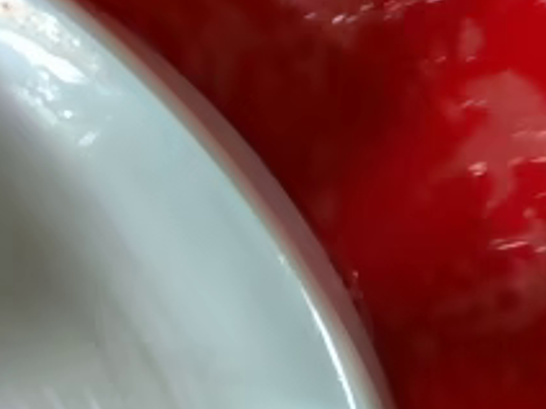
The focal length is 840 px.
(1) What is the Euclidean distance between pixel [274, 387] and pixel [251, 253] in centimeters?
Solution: 1.8 centimetres
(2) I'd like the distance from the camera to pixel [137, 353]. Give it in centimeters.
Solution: 11.7 centimetres
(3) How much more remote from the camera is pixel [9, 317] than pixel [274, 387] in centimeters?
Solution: 2.1 centimetres
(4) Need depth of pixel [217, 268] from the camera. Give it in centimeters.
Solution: 10.7 centimetres
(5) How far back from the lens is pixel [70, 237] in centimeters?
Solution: 11.8 centimetres
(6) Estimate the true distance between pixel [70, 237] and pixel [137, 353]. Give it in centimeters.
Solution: 1.8 centimetres
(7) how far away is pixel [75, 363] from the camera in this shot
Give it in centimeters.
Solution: 12.3 centimetres
